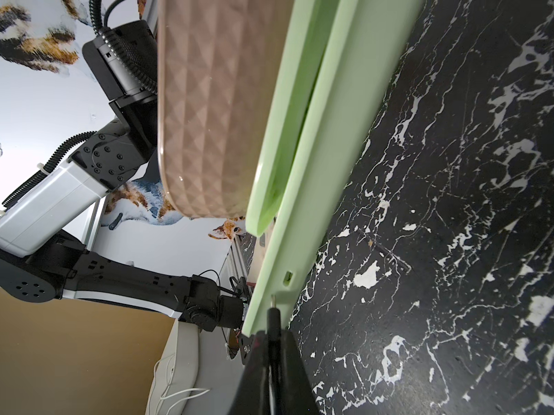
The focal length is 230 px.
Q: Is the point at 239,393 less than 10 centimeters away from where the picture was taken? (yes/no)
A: yes
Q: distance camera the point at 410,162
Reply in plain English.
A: Roughly 28.1 centimeters from the viewpoint.
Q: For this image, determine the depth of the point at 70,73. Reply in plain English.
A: Looks like 56.0 centimeters.
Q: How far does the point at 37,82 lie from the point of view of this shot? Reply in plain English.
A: Approximately 54.9 centimeters.
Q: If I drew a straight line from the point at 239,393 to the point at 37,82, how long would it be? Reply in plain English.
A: Close to 80.4 centimeters.
